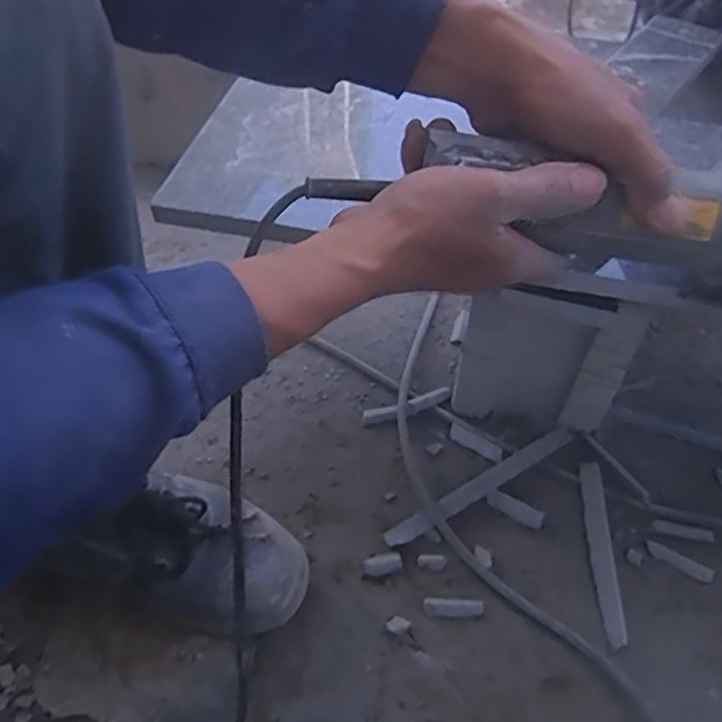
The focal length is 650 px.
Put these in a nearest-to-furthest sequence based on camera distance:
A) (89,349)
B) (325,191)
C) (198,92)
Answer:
(89,349)
(325,191)
(198,92)

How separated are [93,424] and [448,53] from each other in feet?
0.85

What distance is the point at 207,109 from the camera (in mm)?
914

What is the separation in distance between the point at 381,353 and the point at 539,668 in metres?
0.34

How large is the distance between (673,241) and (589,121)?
3.55 inches

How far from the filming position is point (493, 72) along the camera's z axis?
340 mm

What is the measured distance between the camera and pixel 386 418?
0.66 meters

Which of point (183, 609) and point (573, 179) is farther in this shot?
point (183, 609)

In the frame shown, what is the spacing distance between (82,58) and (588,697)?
1.775 ft

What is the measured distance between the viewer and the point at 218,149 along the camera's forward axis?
52.7 centimetres

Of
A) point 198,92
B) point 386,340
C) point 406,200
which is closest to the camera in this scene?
point 406,200

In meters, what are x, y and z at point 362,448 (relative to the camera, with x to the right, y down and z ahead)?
(0.001, 0.087, 0.646)

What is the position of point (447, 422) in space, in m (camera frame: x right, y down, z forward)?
(0.088, 0.062, 0.658)

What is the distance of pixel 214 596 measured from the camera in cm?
49.8

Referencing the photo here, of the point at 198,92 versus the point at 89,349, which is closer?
the point at 89,349

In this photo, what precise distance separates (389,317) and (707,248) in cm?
42.2

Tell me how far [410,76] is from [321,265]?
0.404 feet

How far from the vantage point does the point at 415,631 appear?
53.9 centimetres

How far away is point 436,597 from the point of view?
0.55 meters

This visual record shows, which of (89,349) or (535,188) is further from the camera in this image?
(535,188)

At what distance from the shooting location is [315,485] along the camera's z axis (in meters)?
0.63

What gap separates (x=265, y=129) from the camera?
21.33 inches

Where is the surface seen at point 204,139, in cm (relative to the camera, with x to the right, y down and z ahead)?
(-13.0, -18.5, 54.0)
